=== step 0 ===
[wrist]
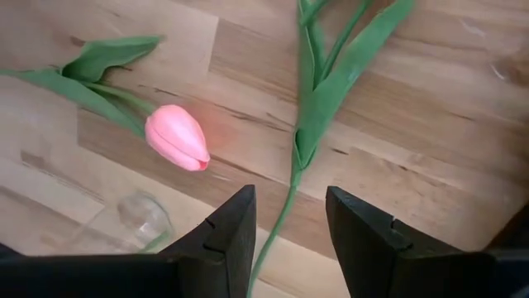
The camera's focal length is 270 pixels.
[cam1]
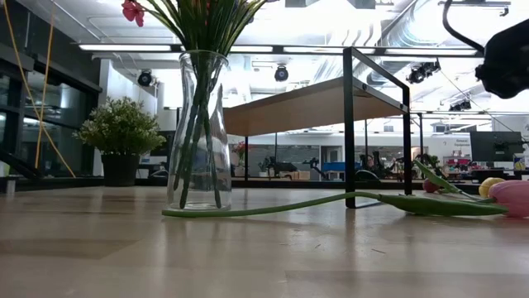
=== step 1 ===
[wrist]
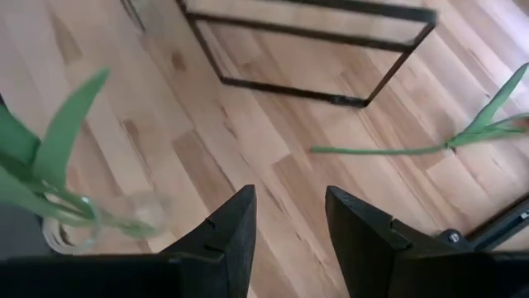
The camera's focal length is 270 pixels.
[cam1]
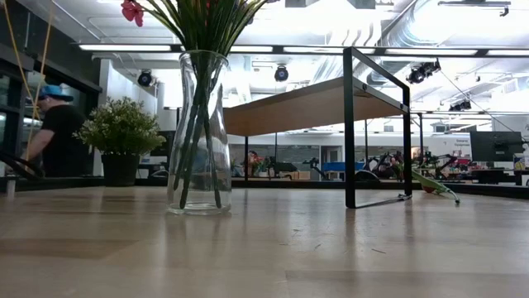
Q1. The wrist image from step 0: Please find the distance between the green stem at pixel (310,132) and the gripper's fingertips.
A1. roughly 4.9 cm

